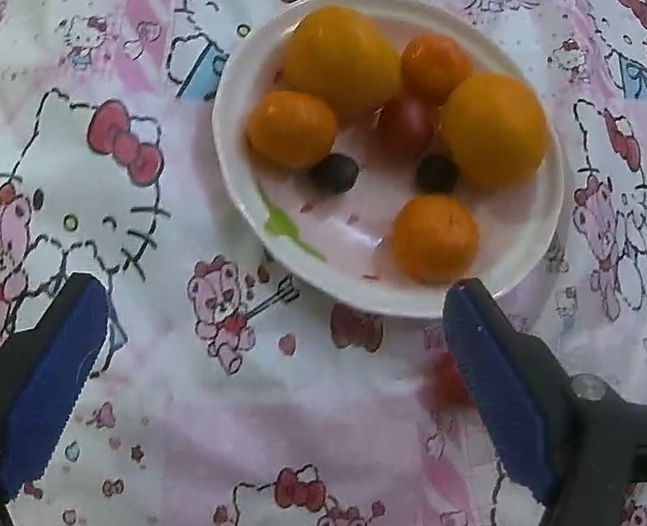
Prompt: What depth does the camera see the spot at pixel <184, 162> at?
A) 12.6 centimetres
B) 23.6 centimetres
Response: B

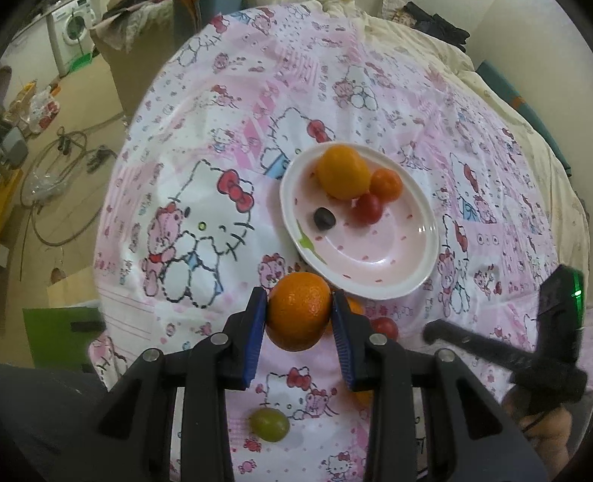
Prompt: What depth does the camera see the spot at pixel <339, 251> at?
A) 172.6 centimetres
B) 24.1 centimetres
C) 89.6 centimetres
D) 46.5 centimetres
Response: B

